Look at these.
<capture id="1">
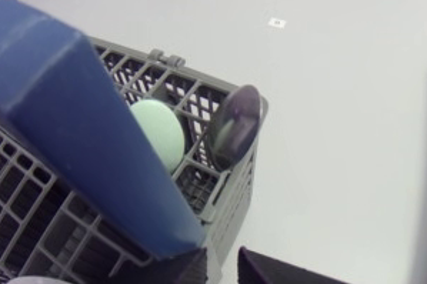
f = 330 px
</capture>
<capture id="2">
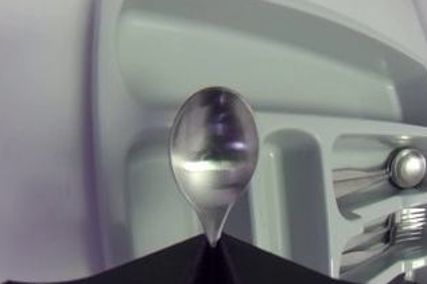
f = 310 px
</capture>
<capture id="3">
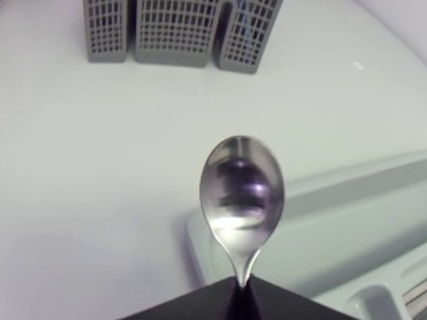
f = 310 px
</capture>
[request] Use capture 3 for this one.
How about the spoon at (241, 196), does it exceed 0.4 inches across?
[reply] Yep.
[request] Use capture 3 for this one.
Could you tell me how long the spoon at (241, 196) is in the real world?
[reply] 1.9 inches.
